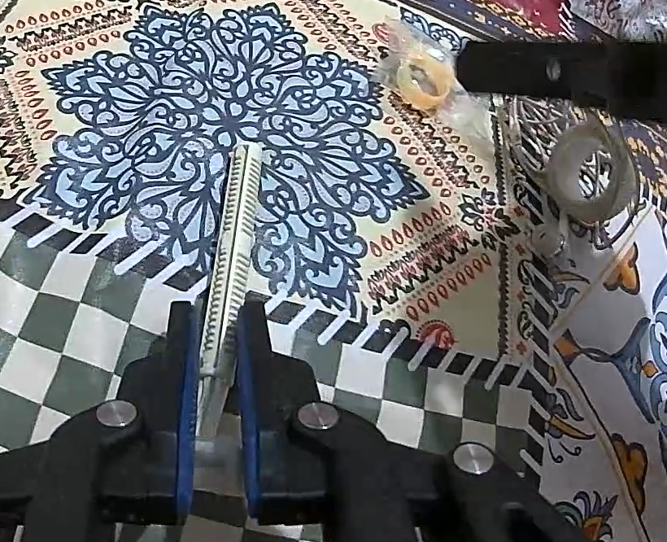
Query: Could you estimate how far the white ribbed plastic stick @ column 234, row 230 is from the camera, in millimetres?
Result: 144 millimetres, roughly.
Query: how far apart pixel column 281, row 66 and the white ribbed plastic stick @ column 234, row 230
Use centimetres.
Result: roughly 7.8 centimetres
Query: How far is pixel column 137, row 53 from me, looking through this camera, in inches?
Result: Close to 6.4 inches.
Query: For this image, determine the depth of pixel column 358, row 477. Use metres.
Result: Roughly 0.070 metres.
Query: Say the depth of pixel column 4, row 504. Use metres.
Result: It's roughly 0.059 metres from the lens.
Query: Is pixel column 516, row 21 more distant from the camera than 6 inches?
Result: Yep.
